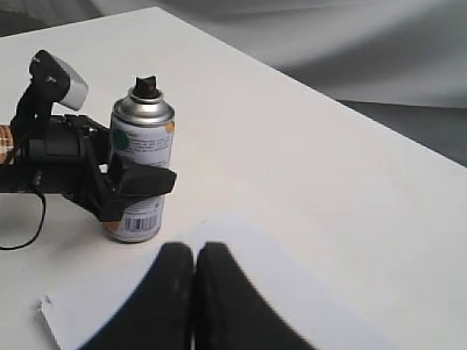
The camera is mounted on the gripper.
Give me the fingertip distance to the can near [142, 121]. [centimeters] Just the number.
35.8
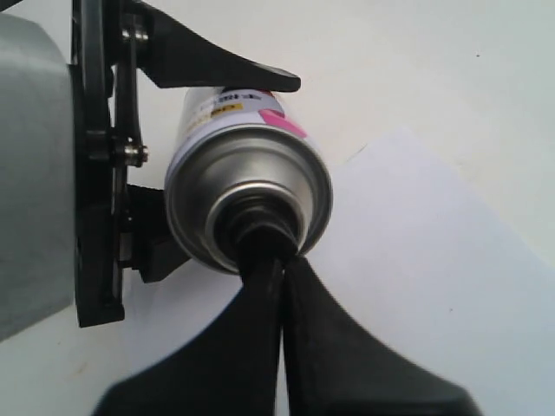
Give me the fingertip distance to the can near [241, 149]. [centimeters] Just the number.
5.0
